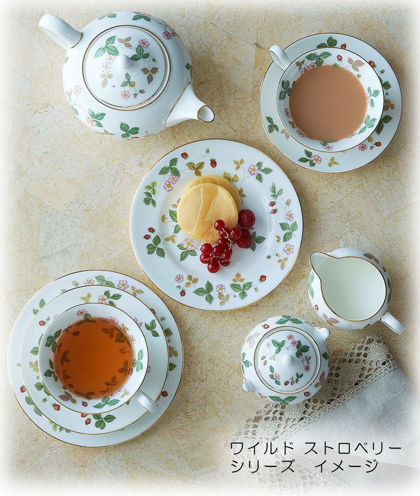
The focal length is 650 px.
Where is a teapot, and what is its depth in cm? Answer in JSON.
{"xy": [126, 75], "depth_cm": 59.4}
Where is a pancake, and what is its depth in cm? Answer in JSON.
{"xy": [206, 211], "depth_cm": 67.5}
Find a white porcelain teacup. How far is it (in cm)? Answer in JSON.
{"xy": [131, 370], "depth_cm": 65.9}
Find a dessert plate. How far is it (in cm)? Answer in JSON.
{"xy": [113, 285], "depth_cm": 68.9}
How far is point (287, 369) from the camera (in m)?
0.63
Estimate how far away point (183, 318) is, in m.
0.70
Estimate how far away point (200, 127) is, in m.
0.71
